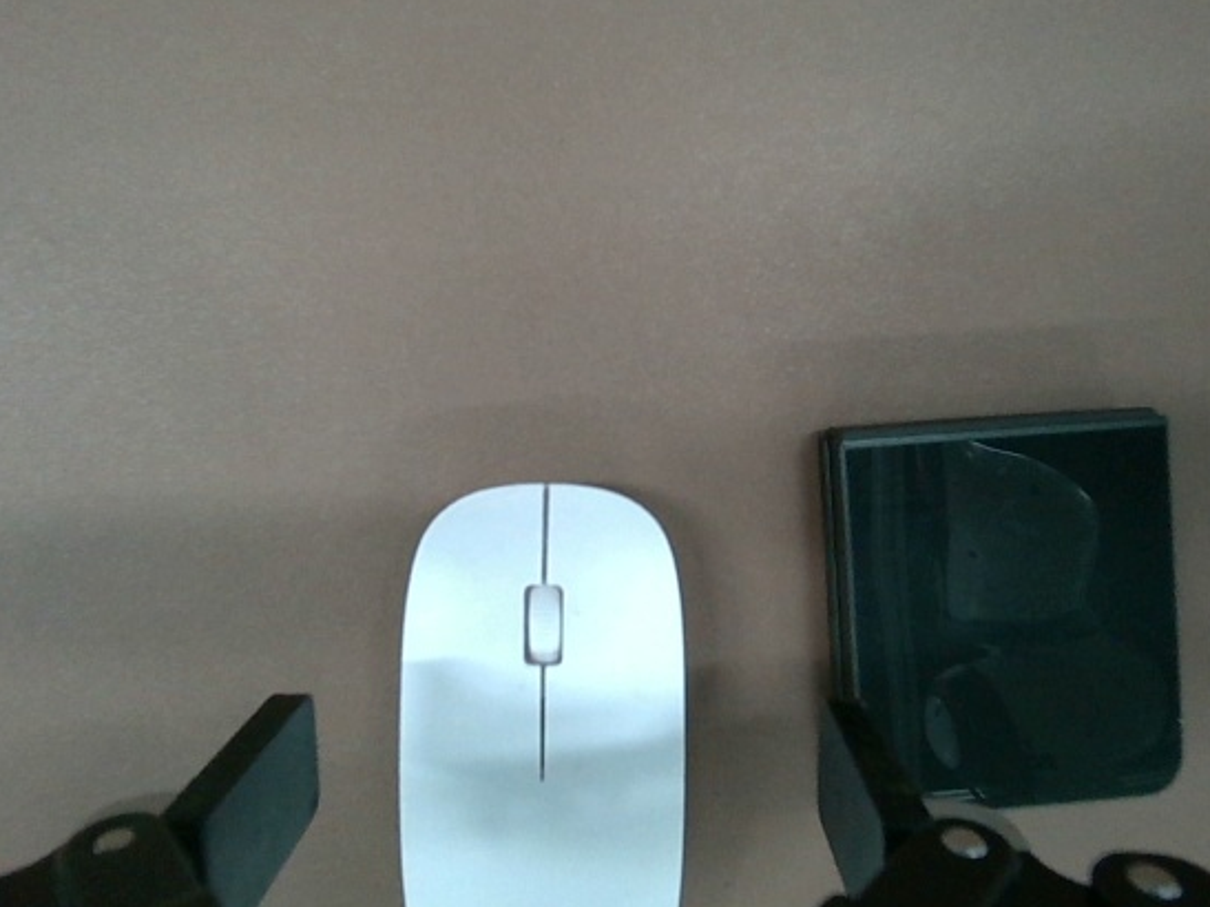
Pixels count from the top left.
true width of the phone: 7.3 centimeters
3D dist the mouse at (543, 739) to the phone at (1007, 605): 10.0 centimeters
